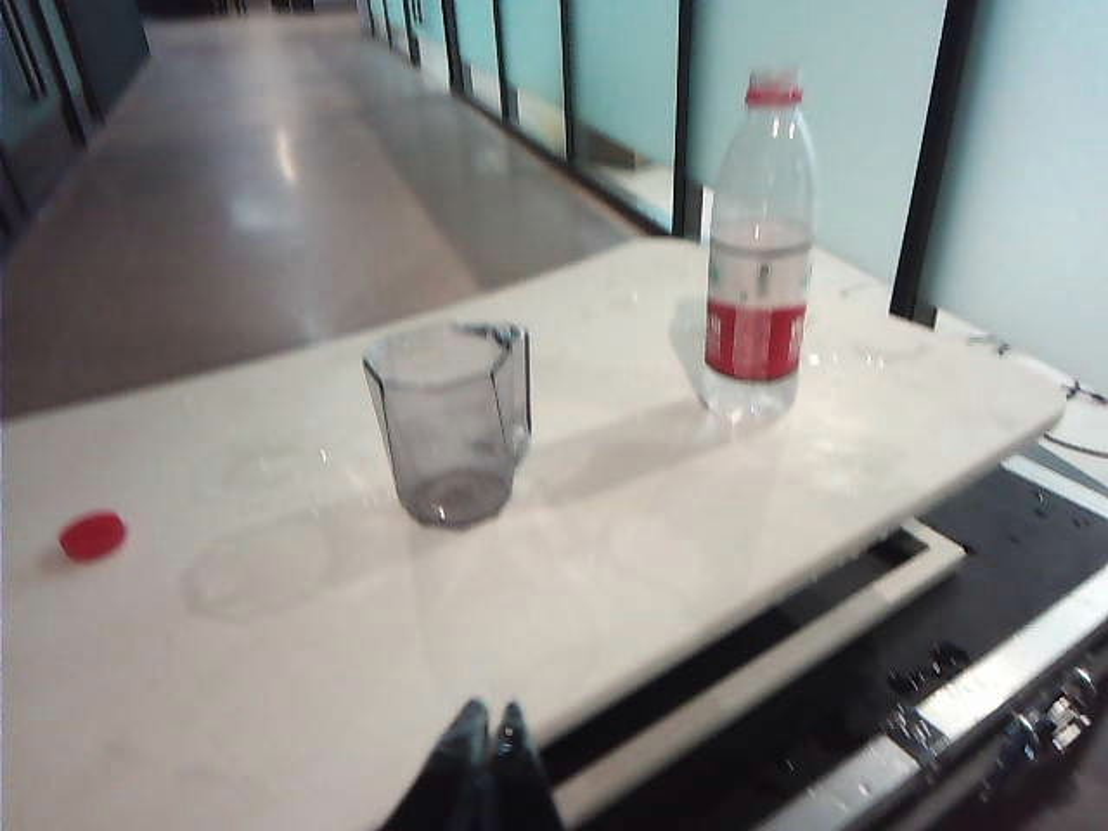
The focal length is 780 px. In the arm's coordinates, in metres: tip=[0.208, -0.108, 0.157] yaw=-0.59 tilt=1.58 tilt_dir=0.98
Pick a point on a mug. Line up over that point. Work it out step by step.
Mug: pixel (452, 421)
Where the gripper would land: below the image
Gap right in the image ≈ -0.067 m
Gap up in the image ≈ 0.297 m
Image right, in the arm's axes = (cos(yaw), sin(yaw)) = (cos(-0.59), sin(-0.59)) = (0.831, -0.556)
Image up, in the arm's axes = (-sin(yaw), cos(yaw)) = (0.556, 0.831)
Move = gap right × image right + gap up × image up = -0.067 × (0.831, -0.556) + 0.297 × (0.556, 0.831) = (0.109, 0.284) m
New position = tip + move = (0.208, -0.108) + (0.109, 0.284) = (0.317, 0.176) m
Distance to move = √(0.109² + 0.284²) = 0.304 m
Lined up before moving (within 0.02 m)? 0.304 ≥ 0.02, so no
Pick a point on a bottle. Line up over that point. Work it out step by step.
Bottle: pixel (760, 251)
Where the gripper would land: below the image
Gap right in the image ≈ 0.115 m
Gap up in the image ≈ 0.405 m
Image right, in the arm's axes = (cos(yaw), sin(yaw)) = (cos(-0.59), sin(-0.59)) = (0.831, -0.556)
Image up, in the arm's axes = (-sin(yaw), cos(yaw)) = (0.556, 0.831)
Move = gap right × image right + gap up × image up = 0.115 × (0.831, -0.556) + 0.405 × (0.556, 0.831) = (0.321, 0.273) m
New position = tip + move = (0.208, -0.108) + (0.321, 0.273) = (0.529, 0.165) m
Distance to move = √(0.321² + 0.273²) = 0.421 m
Lined up before moving (within 0.02 m)? 0.421 ≥ 0.02, so no
